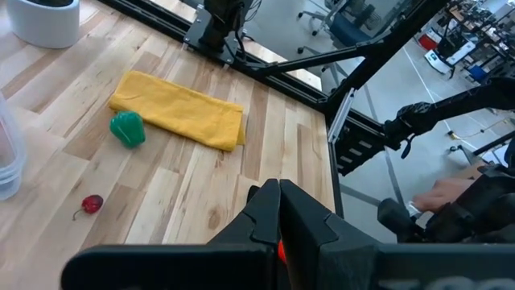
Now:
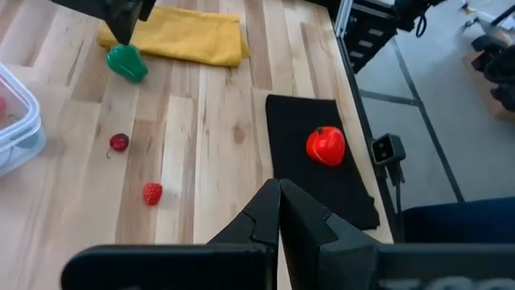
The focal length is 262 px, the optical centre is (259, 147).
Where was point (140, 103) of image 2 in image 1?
[127, 168]
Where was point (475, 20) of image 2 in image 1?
[459, 147]
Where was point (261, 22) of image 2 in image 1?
[263, 116]
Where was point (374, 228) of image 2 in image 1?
out of view
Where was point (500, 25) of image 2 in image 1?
[481, 156]
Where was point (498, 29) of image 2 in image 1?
[479, 159]
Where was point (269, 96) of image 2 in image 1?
[252, 186]
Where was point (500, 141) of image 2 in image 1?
hidden
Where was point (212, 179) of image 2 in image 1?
hidden
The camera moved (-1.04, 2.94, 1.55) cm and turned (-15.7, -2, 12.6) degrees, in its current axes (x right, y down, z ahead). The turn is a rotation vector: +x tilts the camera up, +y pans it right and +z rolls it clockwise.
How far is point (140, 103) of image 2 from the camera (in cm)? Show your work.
In image 1: (127, 168)
Lens distortion: small
Without the rotation = (127, 168) rotated by (15.7, 2, -12.6) degrees = (138, 124)
Parallax in y = 124 - 103 = 21 px
Pixels from centre = 124 - 147 = -23 px
Depth = (focal length · move down - pixels from centre · move ahead) / parallax = (262 · 2.94 - (-23) · 1.55) / 21 = (770.28 - (-35.65)) / 21 = 805.93 / 21 = 38.4 cm
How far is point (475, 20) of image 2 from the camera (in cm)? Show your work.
In image 1: (459, 147)
Lens distortion: small
Without the rotation = (459, 147) rotated by (15.7, 2, -12.6) degrees = (474, 23)
Parallax in y = 23 - 20 = 3 px, too small to triangulate
Estimated depth ≈ 345.4 cm
